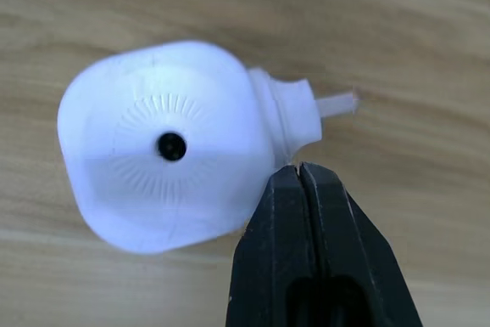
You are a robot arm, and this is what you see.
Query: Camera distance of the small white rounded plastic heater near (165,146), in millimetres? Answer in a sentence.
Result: From the lens, the small white rounded plastic heater near (165,146) is about 95 mm away.
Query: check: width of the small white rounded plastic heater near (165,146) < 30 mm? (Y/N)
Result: N.
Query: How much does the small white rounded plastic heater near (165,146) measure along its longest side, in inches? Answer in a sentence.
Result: The span of the small white rounded plastic heater near (165,146) along its longest direction is 4.0 in.
